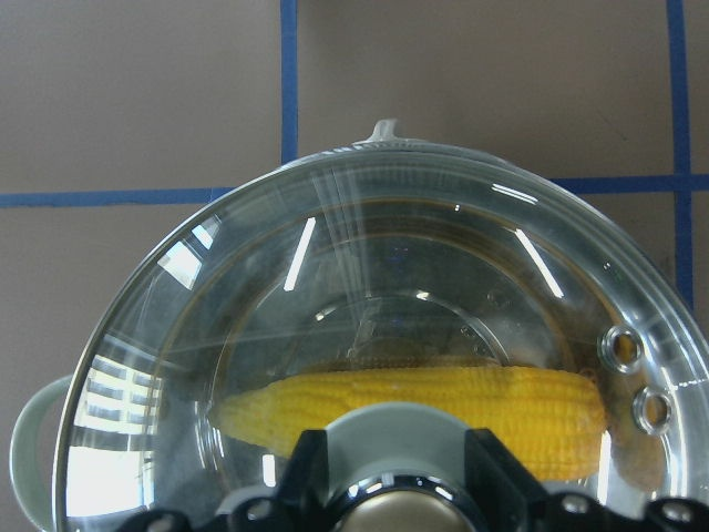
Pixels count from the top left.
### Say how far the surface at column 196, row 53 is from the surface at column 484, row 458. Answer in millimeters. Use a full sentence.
The distance from the surface at column 196, row 53 to the surface at column 484, row 458 is 302 mm.

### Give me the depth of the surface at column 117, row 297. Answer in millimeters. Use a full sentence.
The depth of the surface at column 117, row 297 is 200 mm.

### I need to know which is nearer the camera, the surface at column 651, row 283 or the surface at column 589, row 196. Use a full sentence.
Of the two, the surface at column 651, row 283 and the surface at column 589, row 196, the one nearest the camera is the surface at column 651, row 283.

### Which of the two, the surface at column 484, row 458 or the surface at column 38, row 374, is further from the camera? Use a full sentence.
Of the surface at column 484, row 458 and the surface at column 38, row 374, the more distant from the viewpoint is the surface at column 38, row 374.

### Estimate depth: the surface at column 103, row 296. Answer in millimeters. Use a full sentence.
From where the picture was taken, the surface at column 103, row 296 is about 329 mm away.

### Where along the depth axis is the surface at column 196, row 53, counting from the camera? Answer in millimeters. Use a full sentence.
The surface at column 196, row 53 has a depth from the camera of 329 mm.

